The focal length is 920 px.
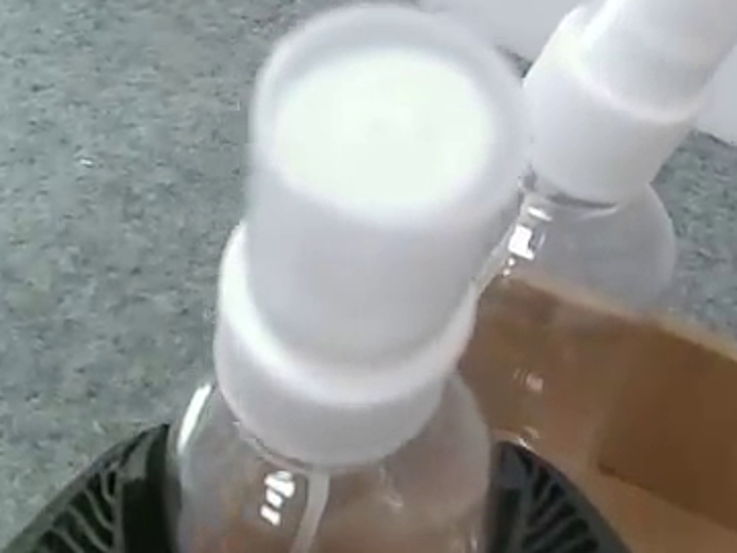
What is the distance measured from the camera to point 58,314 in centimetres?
25.0

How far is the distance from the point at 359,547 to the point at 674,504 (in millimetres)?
154

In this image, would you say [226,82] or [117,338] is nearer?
[117,338]

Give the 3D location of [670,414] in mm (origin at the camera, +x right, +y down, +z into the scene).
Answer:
(72, 33, 223)

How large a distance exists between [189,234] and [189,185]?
0.021 metres

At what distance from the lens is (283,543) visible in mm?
110

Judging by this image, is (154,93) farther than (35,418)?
Yes

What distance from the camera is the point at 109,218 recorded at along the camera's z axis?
273 millimetres

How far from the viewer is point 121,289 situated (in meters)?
0.256

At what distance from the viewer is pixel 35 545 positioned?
0.098 metres

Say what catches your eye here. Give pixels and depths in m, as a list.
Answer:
- white spray top fitted [349,377]: 0.085 m

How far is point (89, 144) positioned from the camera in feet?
0.969

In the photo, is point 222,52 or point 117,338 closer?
point 117,338

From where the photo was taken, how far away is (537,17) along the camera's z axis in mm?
391

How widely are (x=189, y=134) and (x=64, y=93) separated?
0.161 feet

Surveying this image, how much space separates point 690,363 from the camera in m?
0.211

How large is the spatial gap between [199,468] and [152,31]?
0.272 metres

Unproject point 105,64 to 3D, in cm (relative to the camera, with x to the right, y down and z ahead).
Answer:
(-9.4, -7.5, 32.8)
